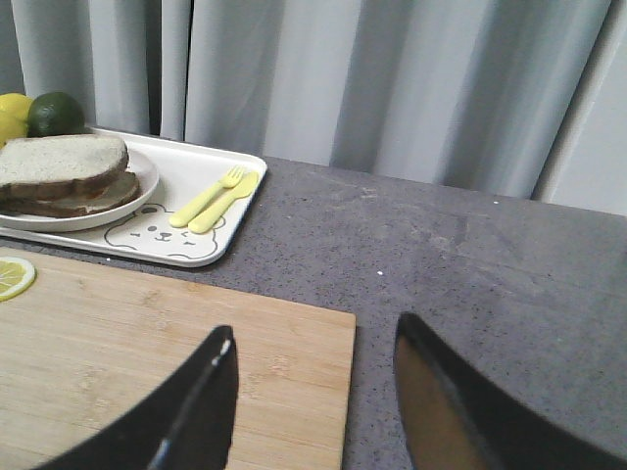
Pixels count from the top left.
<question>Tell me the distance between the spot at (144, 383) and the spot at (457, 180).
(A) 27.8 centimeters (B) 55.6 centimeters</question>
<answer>B</answer>
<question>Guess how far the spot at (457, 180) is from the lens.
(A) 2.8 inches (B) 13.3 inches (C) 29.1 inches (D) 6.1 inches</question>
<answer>C</answer>
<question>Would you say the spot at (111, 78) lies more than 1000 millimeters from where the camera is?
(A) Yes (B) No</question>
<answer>B</answer>
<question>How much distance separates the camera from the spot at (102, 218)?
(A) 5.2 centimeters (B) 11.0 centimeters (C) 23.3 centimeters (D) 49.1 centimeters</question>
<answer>D</answer>
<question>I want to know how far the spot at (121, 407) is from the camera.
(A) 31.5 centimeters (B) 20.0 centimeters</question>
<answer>A</answer>
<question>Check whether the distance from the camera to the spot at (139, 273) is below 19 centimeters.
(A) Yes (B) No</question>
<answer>B</answer>
